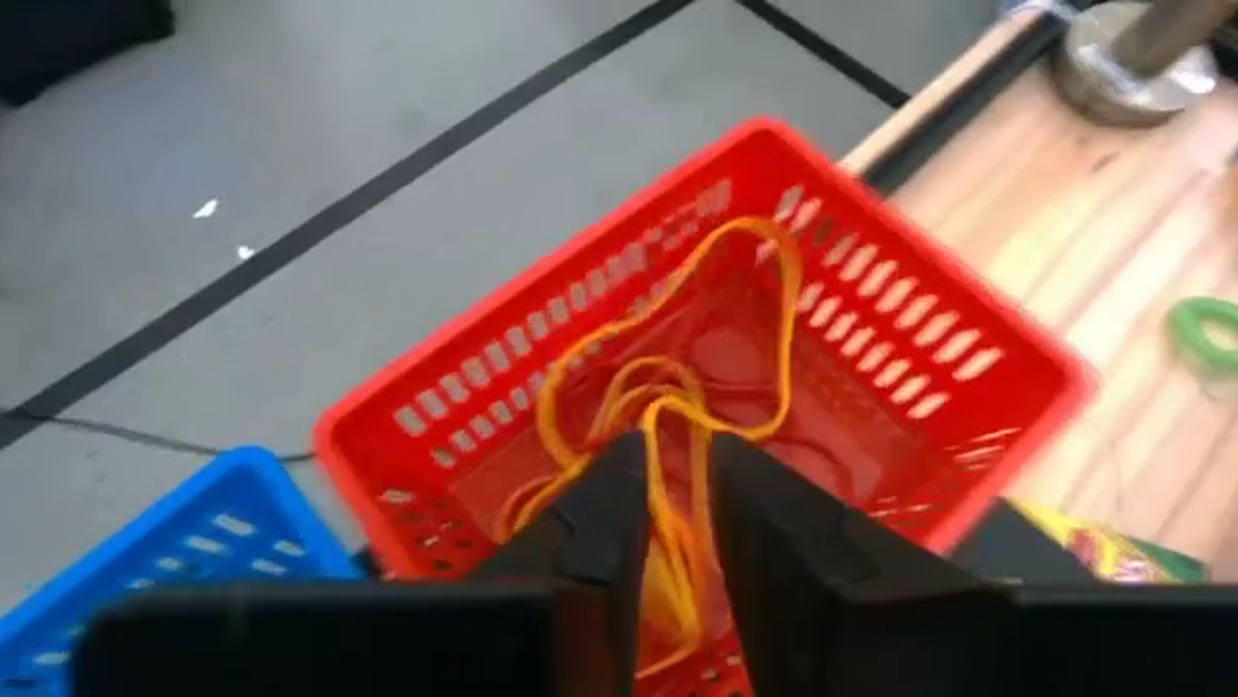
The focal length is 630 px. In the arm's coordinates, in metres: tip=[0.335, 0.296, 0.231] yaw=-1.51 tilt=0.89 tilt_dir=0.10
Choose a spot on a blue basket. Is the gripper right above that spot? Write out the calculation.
Blue basket: at (175, 562)
Where the gripper would land: (676, 558)
Error right in the image ≈ -0.115 m
Error up in the image ≈ -0.008 m
Image right, in the arm's axes = (cos(yaw), sin(yaw)) = (cos(-1.51), sin(-1.51)) = (0.061, -0.998)
Image up, in the arm's axes = (-sin(yaw), cos(yaw)) = (0.998, 0.061)
Move = error right × image right + error up × image up = -0.115 × (0.061, -0.998) + (-0.008) × (0.998, 0.061) = (-0.015, 0.114) m
Target = tip + move = (0.335, 0.296) + (-0.015, 0.114) = (0.320, 0.410) m
Distance to move = √((-0.015)² + 0.114²) = 0.115 m
Lined up (within 0.02 m)? 0.115 ≥ 0.02, so no
